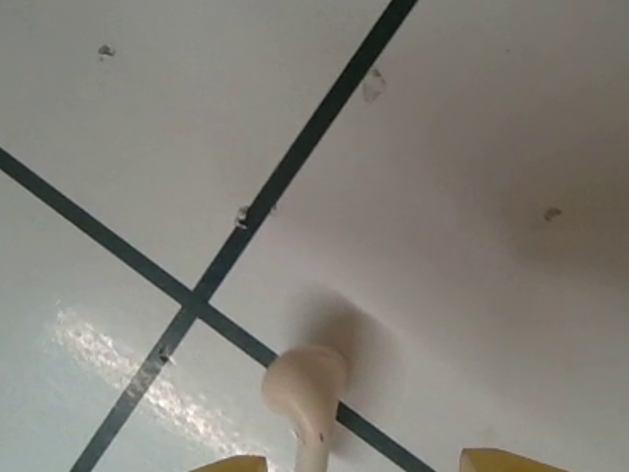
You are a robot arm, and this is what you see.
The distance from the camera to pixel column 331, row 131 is 12 cm.
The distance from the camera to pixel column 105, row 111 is 13 cm.
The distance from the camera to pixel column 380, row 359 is 13 cm.
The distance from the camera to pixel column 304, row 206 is 13 cm.
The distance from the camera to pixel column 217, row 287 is 14 cm.
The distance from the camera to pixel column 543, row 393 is 13 cm.
